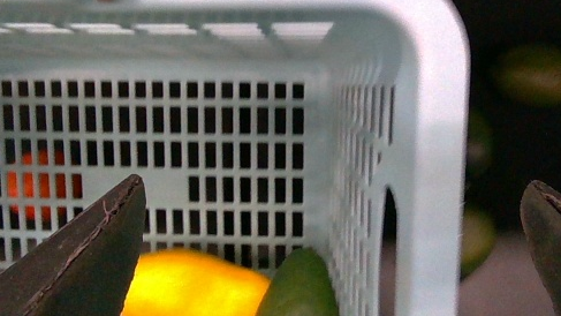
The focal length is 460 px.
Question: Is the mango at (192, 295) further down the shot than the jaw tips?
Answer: Yes.

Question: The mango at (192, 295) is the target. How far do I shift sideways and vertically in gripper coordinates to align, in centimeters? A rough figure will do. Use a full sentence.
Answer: Aligning the claw with the mango at (192, 295) in the gripper frame takes 8 centimeters left and 22 centimeters down.

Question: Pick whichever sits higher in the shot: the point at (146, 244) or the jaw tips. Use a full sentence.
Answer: In the shot, the jaw tips appear higher than the point at (146, 244).

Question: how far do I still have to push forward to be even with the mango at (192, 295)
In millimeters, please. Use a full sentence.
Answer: Only counting the approach direction, the mango at (192, 295) is forward of the fingertip plane by 131 millimeters.

